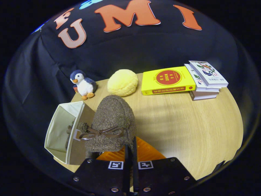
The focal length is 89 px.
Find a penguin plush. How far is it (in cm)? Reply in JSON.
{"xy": [84, 84], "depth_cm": 51.9}
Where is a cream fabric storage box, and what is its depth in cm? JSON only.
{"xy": [60, 128], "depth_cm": 30.5}
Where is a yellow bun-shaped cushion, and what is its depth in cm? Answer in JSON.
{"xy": [122, 82], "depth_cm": 42.3}
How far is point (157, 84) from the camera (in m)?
0.423
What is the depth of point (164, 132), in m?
0.310
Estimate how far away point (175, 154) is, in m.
0.240
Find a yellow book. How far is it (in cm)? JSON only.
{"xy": [167, 80], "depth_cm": 41.4}
